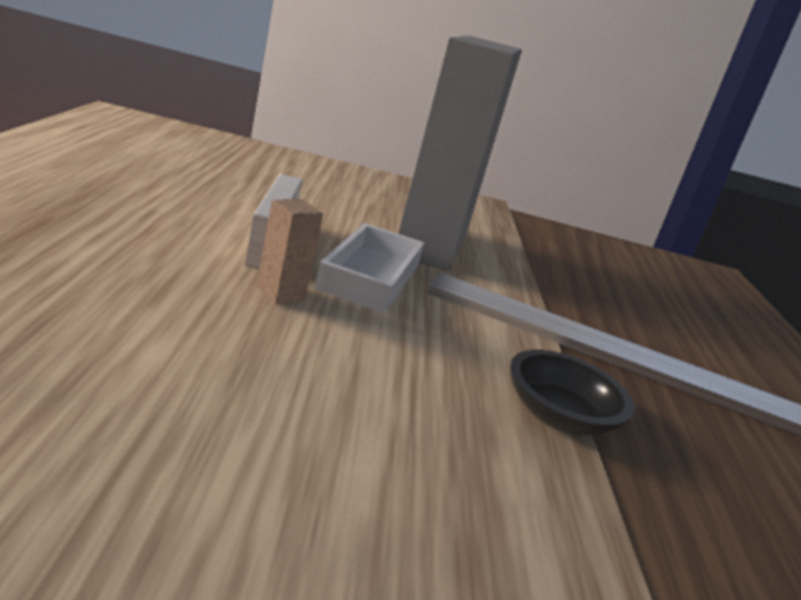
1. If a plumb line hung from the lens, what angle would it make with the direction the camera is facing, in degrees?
roughly 65 degrees
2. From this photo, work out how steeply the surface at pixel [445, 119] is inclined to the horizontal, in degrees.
roughly 90 degrees
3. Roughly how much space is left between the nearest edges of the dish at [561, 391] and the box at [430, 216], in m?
roughly 0.12 meters
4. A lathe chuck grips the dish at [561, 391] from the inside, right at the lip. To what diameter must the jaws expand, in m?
roughly 0.05 meters
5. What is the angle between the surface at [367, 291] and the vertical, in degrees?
roughly 0 degrees
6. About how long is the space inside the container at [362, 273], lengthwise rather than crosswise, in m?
roughly 0.08 meters
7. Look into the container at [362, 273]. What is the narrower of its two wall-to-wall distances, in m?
roughly 0.04 meters
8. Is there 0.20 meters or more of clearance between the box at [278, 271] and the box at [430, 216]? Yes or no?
no
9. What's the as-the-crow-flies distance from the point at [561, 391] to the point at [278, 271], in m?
roughly 0.16 meters
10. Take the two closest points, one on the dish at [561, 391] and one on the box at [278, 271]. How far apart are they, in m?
roughly 0.12 meters
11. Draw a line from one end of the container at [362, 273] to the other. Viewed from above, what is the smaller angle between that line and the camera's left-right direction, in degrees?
roughly 75 degrees
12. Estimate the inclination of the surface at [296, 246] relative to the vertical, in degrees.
roughly 0 degrees
